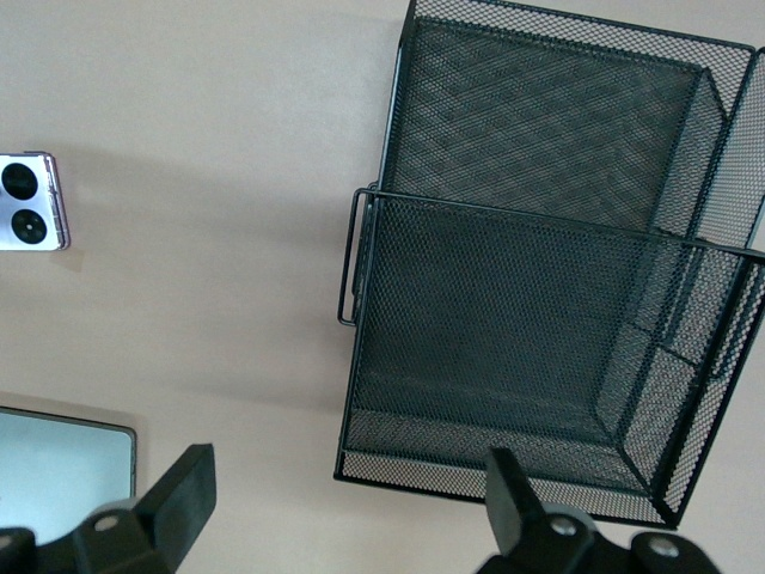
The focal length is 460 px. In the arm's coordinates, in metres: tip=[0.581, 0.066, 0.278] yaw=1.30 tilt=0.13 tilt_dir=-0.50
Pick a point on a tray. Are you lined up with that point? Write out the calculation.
Tray: pixel (360, 287)
Spot straight below the gripper: (379, 281)
Gap right in the image ≈ -0.008 m
Gap up in the image ≈ 0.025 m
Image right, in the arm's axes = (cos(yaw), sin(yaw)) = (cos(1.30), sin(1.30)) = (0.267, 0.964)
Image up, in the arm's axes = (-sin(yaw), cos(yaw)) = (-0.964, 0.267)
Move = gap right × image right + gap up × image up = -0.008 × (0.267, 0.964) + 0.025 × (-0.964, 0.267) = (-0.026, -0.001) m
Goal = tip + move = (0.581, 0.066) + (-0.026, -0.001) = (0.555, 0.065) m
Length of the move = √((-0.026)² + (-0.001)²) = 0.026 m
Lined up (within 0.02 m)? 0.026 ≥ 0.02, so no
